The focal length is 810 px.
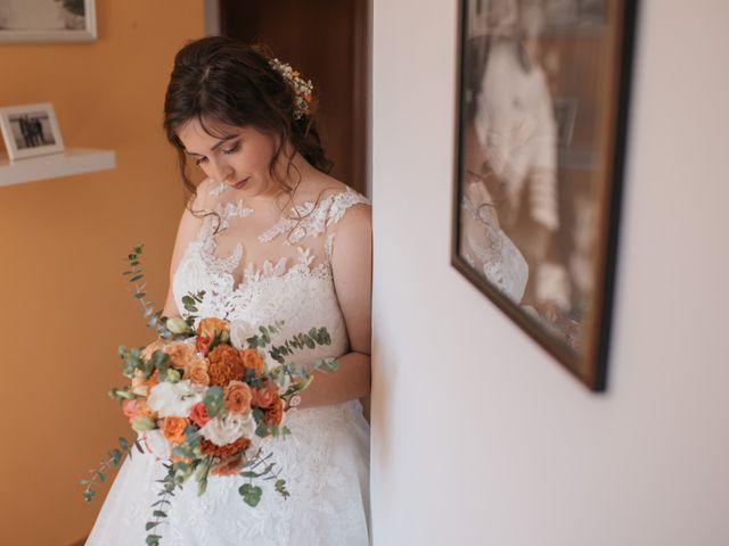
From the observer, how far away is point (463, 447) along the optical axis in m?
0.98

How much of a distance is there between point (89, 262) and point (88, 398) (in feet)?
1.55

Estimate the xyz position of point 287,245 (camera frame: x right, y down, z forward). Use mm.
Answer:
(-175, -64, 1851)

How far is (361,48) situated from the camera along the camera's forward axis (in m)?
4.32

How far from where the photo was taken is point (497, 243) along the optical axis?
0.81m

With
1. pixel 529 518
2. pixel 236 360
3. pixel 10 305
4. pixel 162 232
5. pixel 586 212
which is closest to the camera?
pixel 586 212

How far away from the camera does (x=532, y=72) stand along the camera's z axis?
2.26ft

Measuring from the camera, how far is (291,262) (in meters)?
1.84

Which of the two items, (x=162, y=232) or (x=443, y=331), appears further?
(x=162, y=232)

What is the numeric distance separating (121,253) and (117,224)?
98 mm

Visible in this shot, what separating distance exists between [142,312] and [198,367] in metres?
1.58

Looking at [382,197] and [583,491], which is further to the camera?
[382,197]

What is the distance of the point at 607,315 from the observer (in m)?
0.58

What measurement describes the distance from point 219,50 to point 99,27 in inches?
39.8

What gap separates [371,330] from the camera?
166 centimetres

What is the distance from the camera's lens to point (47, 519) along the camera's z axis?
8.88 ft

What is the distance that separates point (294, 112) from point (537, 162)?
1.27 m

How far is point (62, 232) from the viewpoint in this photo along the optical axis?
2.57 meters

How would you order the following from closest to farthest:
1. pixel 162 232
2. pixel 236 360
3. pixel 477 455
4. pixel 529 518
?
pixel 529 518 → pixel 477 455 → pixel 236 360 → pixel 162 232

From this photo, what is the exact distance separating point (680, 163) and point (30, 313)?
2.38m

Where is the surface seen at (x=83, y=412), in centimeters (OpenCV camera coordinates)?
(-95, 47, 275)

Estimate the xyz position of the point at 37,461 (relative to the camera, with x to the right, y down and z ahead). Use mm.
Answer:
(-1062, 611, 2637)
